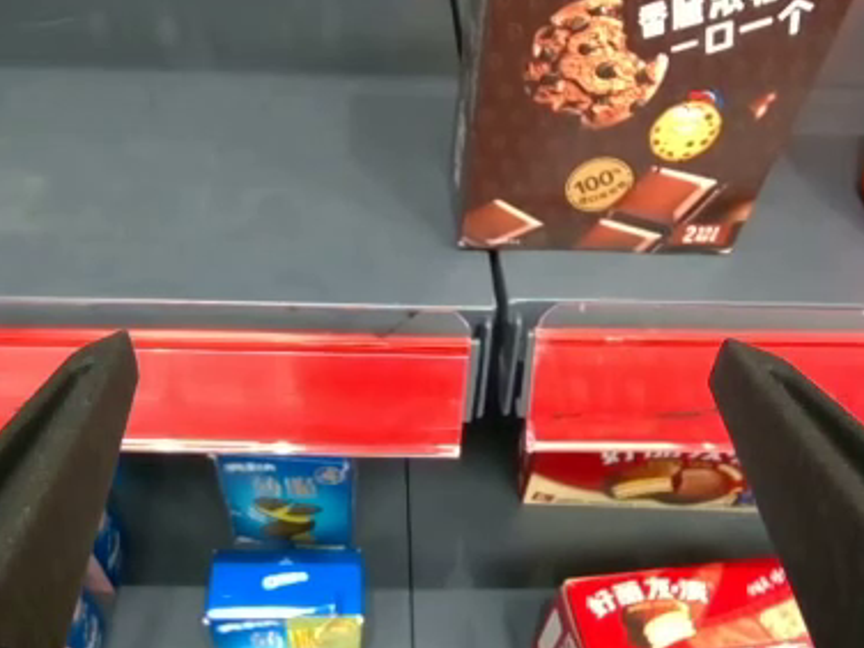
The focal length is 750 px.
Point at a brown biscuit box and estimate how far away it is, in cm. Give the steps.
Pixel: (642, 70)
Edges: (460, 111), (796, 111)
Size in pixels = 796 - 460 = 336 px
Physical size ≈ 9.2 cm
Depth = focal length · physical size / size in pixels = 750 · 9.2 / 336 = 20.5 cm
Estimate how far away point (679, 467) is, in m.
0.613
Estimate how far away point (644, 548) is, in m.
0.632
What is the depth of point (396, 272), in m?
0.243
